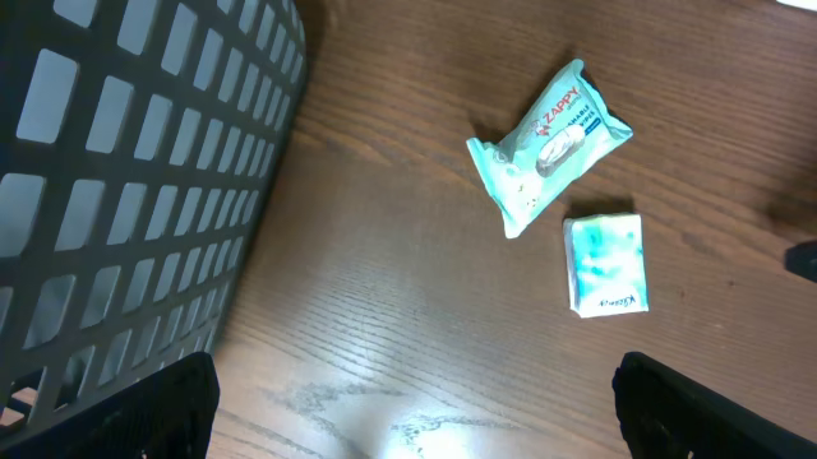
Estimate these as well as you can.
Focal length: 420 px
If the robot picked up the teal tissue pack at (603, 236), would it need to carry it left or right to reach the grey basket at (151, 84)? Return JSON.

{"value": "left"}

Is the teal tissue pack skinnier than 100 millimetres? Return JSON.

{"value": true}

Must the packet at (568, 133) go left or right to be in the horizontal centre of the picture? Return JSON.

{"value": "left"}

